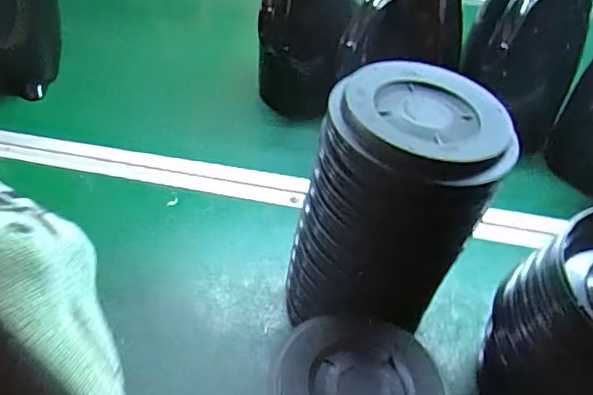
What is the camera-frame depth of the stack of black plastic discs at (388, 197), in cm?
42.6
